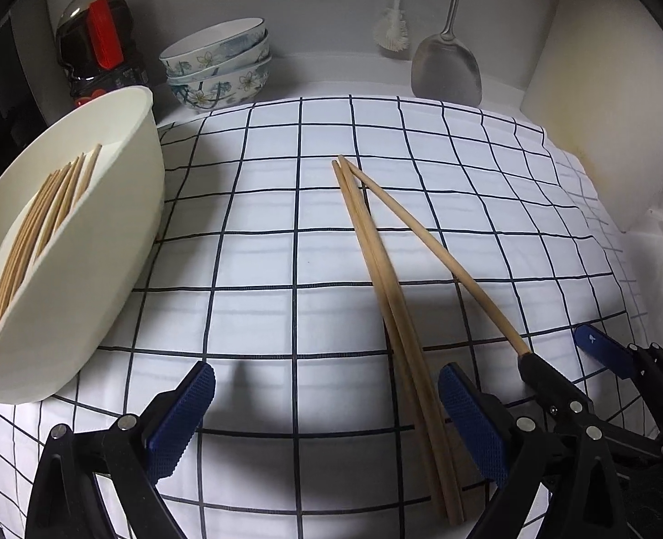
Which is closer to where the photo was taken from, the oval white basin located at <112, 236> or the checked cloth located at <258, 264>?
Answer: The oval white basin
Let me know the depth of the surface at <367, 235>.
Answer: 6.7 inches
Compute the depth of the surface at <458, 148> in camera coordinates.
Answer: 9.1 inches
